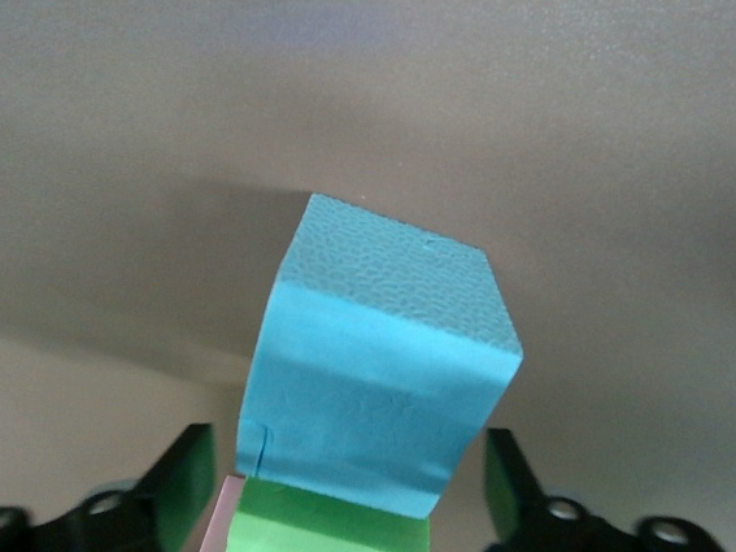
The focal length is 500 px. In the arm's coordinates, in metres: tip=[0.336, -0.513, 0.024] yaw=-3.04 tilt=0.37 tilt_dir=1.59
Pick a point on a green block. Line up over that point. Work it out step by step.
Green block: pixel (334, 540)
Spot straight below the gripper: (350, 456)
Offset right in the image: about -0.002 m
Offset up in the image: about -0.004 m
Image right, in the arm's axes = (cos(yaw), sin(yaw)) = (cos(-3.04), sin(-3.04)) = (-0.995, -0.101)
Image up, in the arm's axes = (-sin(yaw), cos(yaw)) = (0.101, -0.995)
Move = offset right * image right + offset up * image up = -0.002 * (-0.995, -0.101) + (-0.004) * (0.101, -0.995) = (0.002, 0.004) m
Target = tip + move = (0.336, -0.513) + (0.002, 0.004) = (0.338, -0.509) m
Length of the move = sqrt(0.002^2 + 0.004^2) = 0.004 m
Lined up already (within 0.02 m)? 0.004 < 0.02, so yes
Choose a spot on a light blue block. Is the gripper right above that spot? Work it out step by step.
Light blue block: pixel (378, 364)
Spot straight below the gripper: (350, 456)
Offset right in the image: about 0.011 m
Offset up in the image: about 0.059 m
Image right, in the arm's axes = (cos(yaw), sin(yaw)) = (cos(-3.04), sin(-3.04)) = (-0.995, -0.101)
Image up, in the arm's axes = (-sin(yaw), cos(yaw)) = (0.101, -0.995)
Move = offset right * image right + offset up * image up = 0.011 * (-0.995, -0.101) + 0.059 * (0.101, -0.995) = (-0.005, -0.060) m
Target = tip + move = (0.336, -0.513) + (-0.005, -0.060) = (0.331, -0.573) m
Length of the move = sqrt((-0.005)^2 + (-0.060)^2) = 0.060 m
Lined up (within 0.02 m)? 0.060 >= 0.02, so no
